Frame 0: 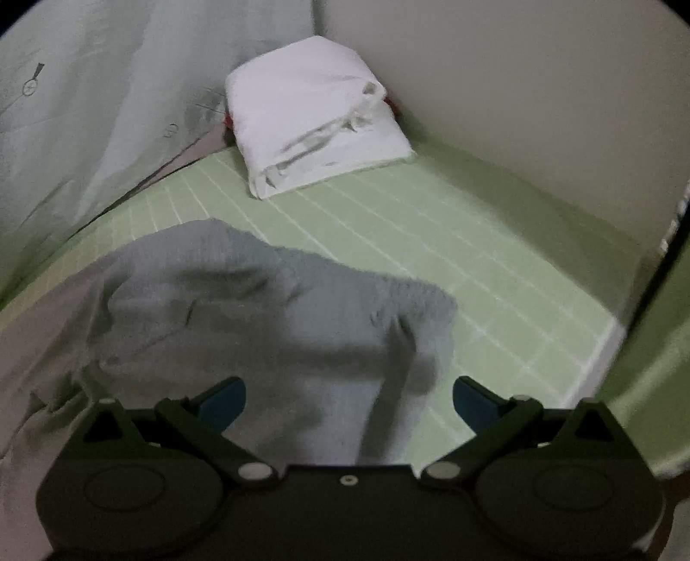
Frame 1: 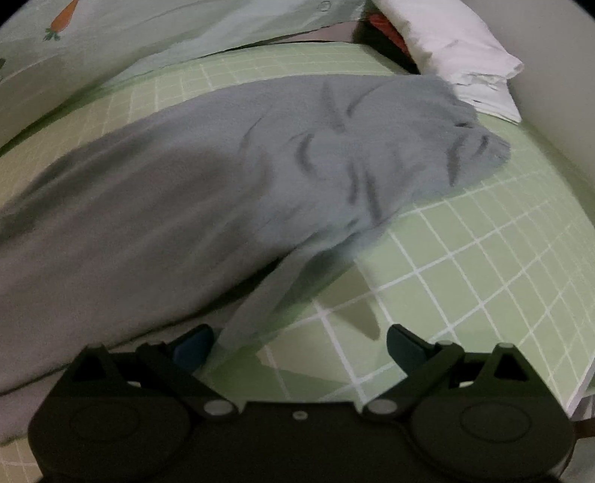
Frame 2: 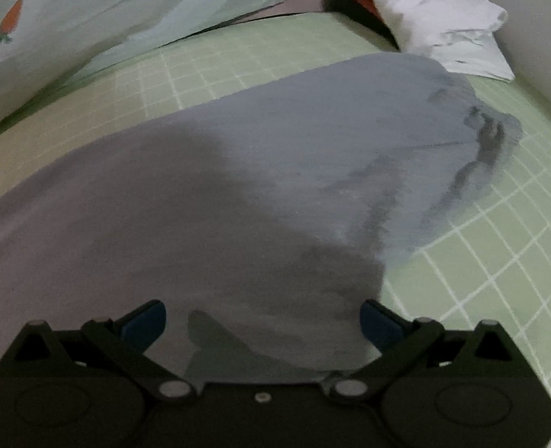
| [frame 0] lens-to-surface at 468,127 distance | 38 cm |
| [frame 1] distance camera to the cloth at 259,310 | 16 cm |
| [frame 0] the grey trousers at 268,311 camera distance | 25 cm |
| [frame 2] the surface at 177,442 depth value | 4 cm |
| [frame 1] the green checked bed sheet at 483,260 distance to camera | 19 cm |
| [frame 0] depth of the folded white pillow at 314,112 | 35 cm |
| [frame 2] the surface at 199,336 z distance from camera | 16 cm |
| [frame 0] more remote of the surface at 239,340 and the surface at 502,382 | the surface at 239,340 |
